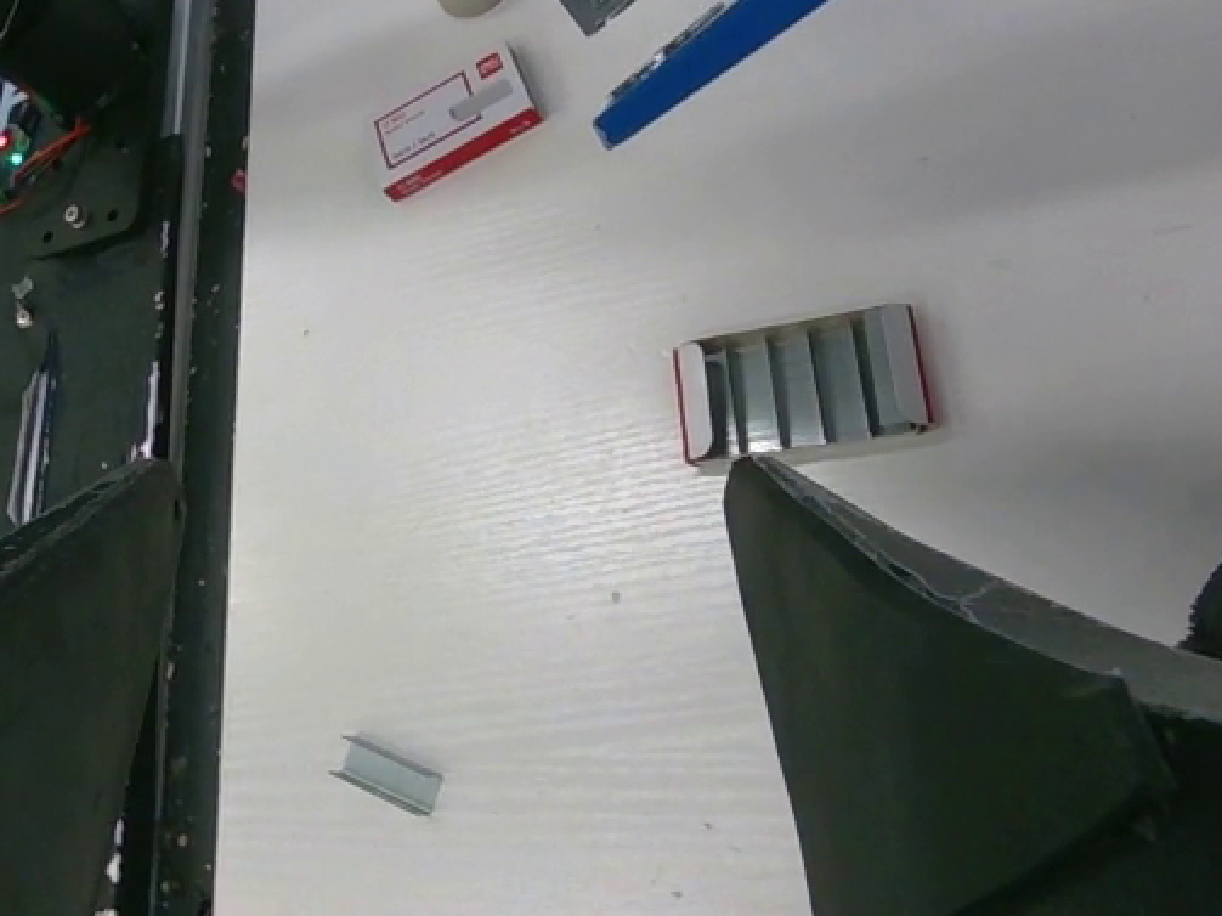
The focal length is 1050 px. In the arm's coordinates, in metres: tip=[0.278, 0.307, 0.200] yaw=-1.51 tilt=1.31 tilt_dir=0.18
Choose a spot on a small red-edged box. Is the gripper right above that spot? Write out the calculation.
Small red-edged box: at (470, 112)
Spot straight below the gripper: (719, 642)
Gap right in the picture ~ -0.076 m
Gap up in the picture ~ 0.202 m
Picture right, in the arm's axes = (cos(yaw), sin(yaw)) = (cos(-1.51), sin(-1.51)) = (0.061, -0.998)
Picture up, in the arm's axes = (-sin(yaw), cos(yaw)) = (0.998, 0.061)
Move = gap right * picture right + gap up * picture up = -0.076 * (0.061, -0.998) + 0.202 * (0.998, 0.061) = (0.197, 0.088) m
New position = tip + move = (0.278, 0.307) + (0.197, 0.088) = (0.475, 0.395) m
Distance to move = sqrt(0.197**2 + 0.088**2) = 0.216 m
Lined up (within 0.02 m)? 0.216 >= 0.02, so no
